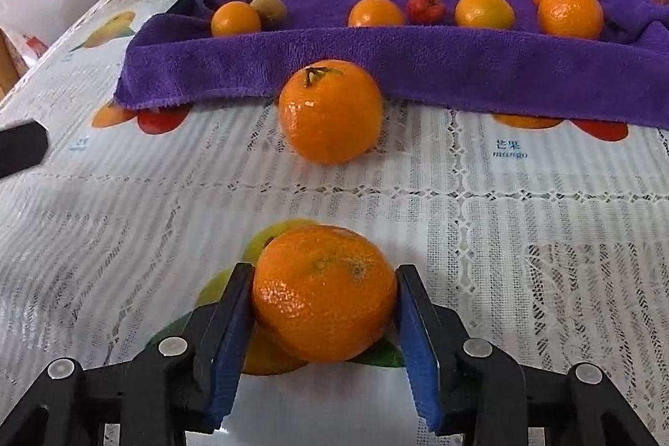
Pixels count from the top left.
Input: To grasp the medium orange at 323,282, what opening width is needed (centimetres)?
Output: 3.9
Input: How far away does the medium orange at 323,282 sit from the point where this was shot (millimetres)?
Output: 95
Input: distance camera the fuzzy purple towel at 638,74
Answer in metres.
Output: 0.139
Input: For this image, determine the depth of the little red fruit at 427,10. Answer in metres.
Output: 0.208
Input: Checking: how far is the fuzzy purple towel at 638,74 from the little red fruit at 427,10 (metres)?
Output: 0.127
